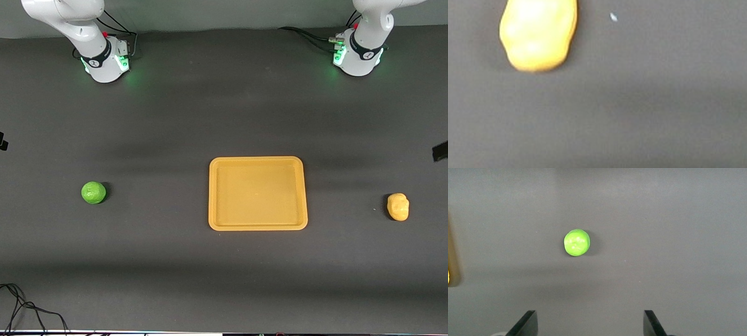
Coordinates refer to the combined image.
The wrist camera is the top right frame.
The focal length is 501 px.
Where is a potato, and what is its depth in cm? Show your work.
Location: (538, 16)
Edges: (504, 9), (575, 27)
Size in pixels = √((575 − 504)² + (27 − 9)²) = 73 px
Actual size ≈ 6.4 cm
Distance = focal length × actual size / size in pixels = 501 × 6.4 / 73 = 43.9 cm
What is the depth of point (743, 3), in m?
0.456
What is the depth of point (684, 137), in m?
0.492
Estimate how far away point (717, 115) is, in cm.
48.4
